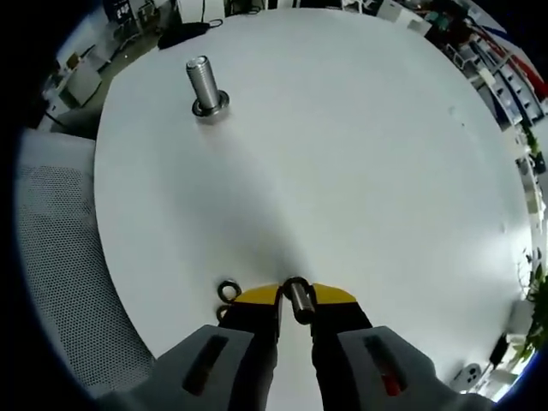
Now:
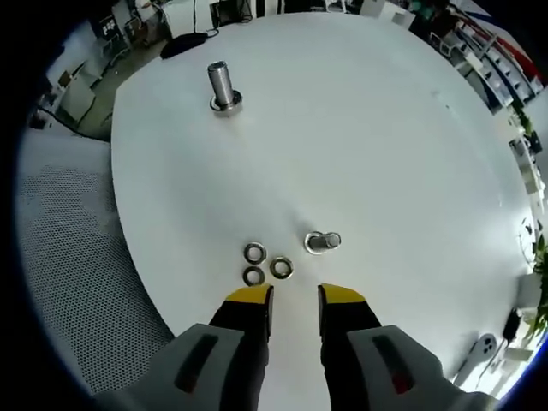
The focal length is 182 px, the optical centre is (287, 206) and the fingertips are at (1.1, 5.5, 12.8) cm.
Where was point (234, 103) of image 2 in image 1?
[220, 106]
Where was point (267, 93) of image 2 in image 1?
[261, 95]
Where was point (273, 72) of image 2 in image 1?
[272, 70]
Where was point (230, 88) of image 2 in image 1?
[215, 89]
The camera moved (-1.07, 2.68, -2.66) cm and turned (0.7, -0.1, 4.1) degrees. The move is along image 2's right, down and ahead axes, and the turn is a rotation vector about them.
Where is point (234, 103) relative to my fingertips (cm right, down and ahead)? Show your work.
In image 1: (220, 106)
Lens distortion: too large to triangulate
Estimated depth ≈ 16.9 cm
Right of the camera ≈ -5.8 cm
Down from the camera ≈ -11.2 cm
Offset = (right, down, depth) - fingertips = (-5.8, -11.2, 16.9) - (1.1, 5.5, 12.8) = (-6.9, -16.7, 4.1) cm
Between the fingers? no
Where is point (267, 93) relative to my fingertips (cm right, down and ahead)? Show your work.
In image 1: (261, 95)
Lens distortion: too large to triangulate
Estimated depth ≈ 19.3 cm
Right of the camera ≈ -2.5 cm
Down from the camera ≈ -13.9 cm
Offset = (right, down, depth) - fingertips = (-2.5, -13.9, 19.3) - (1.1, 5.5, 12.8) = (-3.6, -19.4, 6.5) cm
Between the fingers? no
